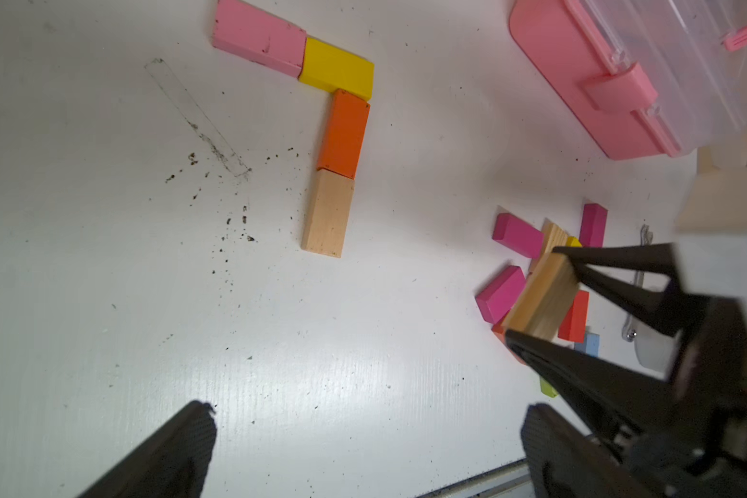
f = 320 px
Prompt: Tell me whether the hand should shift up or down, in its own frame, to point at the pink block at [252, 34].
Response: up

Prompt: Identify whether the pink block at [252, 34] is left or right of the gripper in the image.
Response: left

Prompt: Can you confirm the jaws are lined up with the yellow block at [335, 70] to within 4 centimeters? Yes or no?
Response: no

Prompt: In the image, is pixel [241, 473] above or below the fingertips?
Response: below

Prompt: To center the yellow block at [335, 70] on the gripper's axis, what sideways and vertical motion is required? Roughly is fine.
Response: left: 3 centimeters, then up: 8 centimeters

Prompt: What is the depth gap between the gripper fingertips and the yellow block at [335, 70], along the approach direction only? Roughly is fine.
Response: 21 centimeters

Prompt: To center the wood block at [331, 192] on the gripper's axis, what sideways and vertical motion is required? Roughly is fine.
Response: left: 3 centimeters, then up: 0 centimeters

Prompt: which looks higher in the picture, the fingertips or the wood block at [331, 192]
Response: the wood block at [331, 192]

